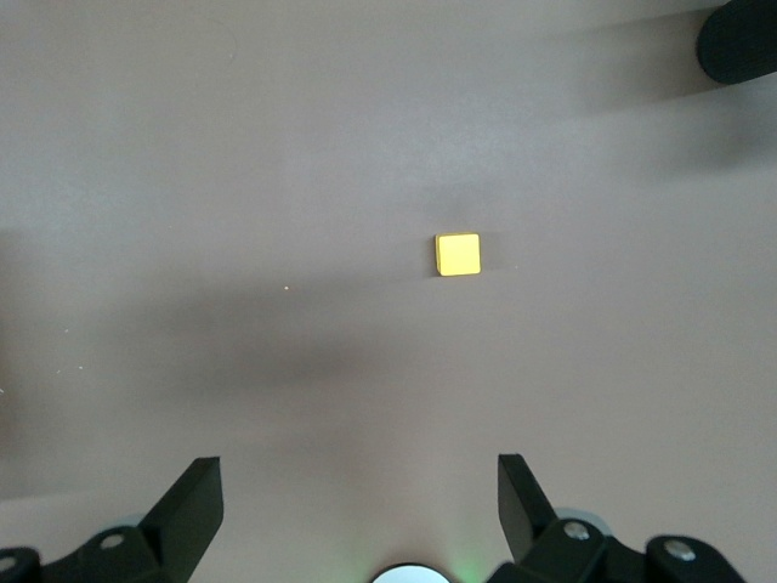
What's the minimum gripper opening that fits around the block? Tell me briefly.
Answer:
About 56 millimeters across.
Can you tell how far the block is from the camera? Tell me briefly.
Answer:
About 585 millimeters.
